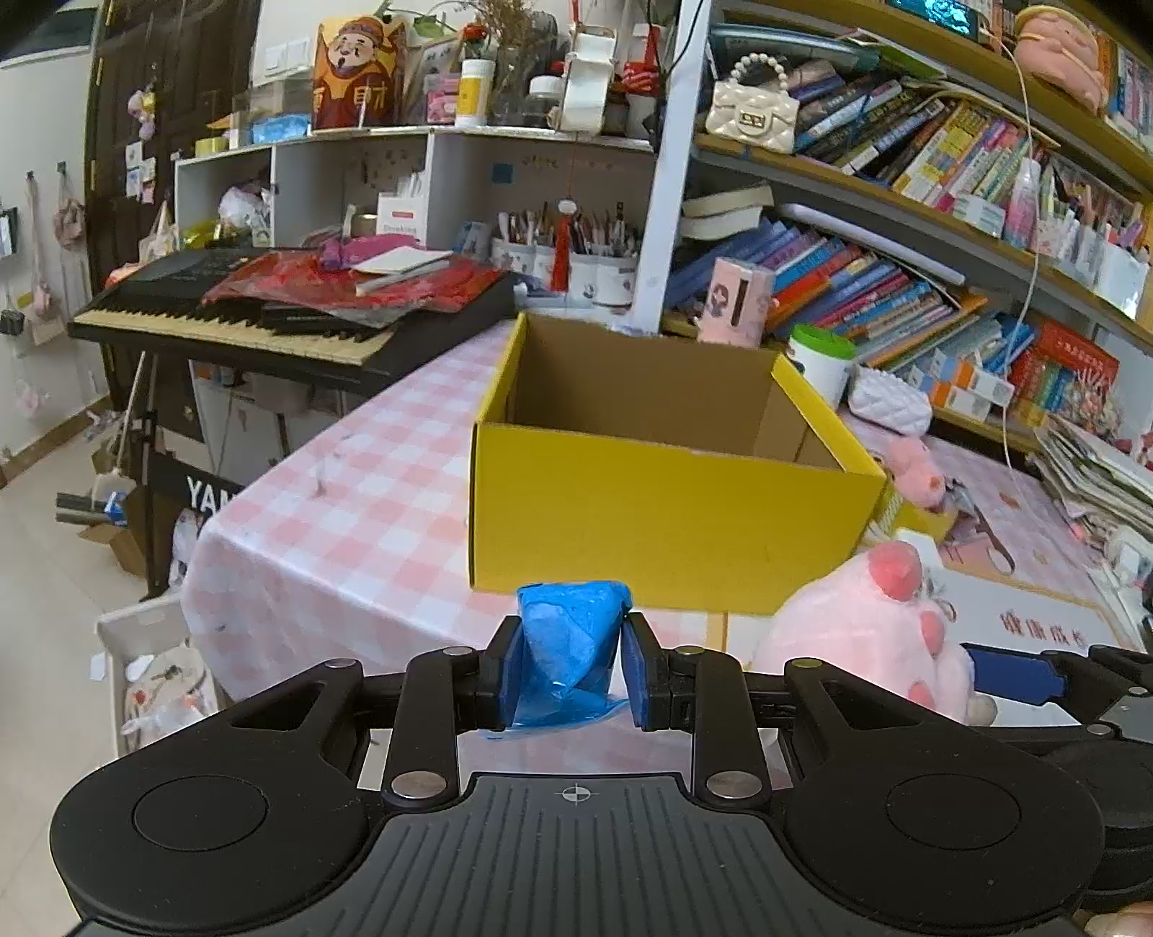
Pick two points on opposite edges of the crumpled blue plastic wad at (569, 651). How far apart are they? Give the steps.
Physical size ≈ 3.9 cm
Edges: (562, 726), (576, 584)
Size in pixels = sqrt((576 - 562)^2 + (726 - 584)^2) = 143 px
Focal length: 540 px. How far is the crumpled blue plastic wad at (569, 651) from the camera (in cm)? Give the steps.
Distance from the camera = focal length * physical size / size in pixels = 540 * 3.9 / 143 = 14.7 cm
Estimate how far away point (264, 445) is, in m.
1.162
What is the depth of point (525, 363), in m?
0.459
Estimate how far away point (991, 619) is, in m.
0.362
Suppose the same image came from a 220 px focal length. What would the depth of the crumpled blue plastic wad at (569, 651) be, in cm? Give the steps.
Distance from the camera = focal length * physical size / size in pixels = 220 * 3.9 / 143 = 6.0 cm
